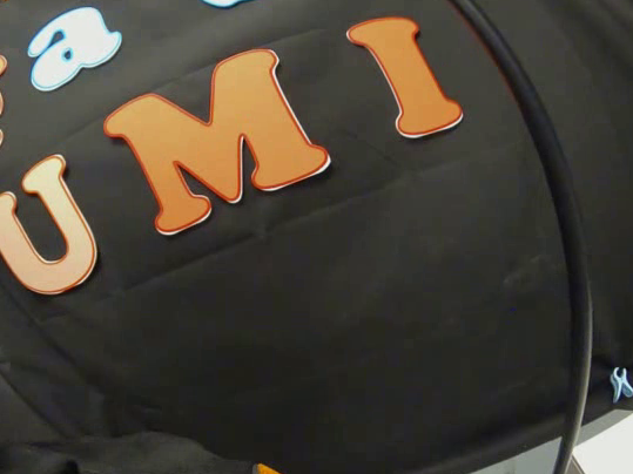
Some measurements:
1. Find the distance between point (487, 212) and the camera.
0.817 m.
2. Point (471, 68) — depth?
Somewhere near 0.767 m.
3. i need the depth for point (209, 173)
The camera is 0.719 m from point (209, 173).
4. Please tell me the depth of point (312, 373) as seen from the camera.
I'd say 0.835 m.
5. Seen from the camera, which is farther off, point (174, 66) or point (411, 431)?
Looks like point (411, 431).
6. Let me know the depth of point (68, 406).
Maybe 0.803 m.
